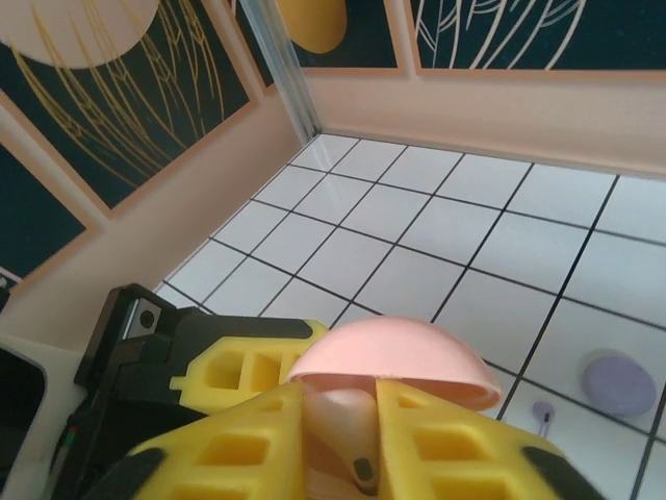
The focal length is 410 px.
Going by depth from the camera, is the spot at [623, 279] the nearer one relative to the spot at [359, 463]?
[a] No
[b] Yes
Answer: a
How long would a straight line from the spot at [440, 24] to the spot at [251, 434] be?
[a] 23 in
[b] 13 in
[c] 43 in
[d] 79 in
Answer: a
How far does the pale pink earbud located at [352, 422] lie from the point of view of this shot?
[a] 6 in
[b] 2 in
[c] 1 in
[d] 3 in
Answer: d
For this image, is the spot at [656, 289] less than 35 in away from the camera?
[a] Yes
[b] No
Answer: a
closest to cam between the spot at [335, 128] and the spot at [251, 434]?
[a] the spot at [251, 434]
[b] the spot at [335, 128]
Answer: a
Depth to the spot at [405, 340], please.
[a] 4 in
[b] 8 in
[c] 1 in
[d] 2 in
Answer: a
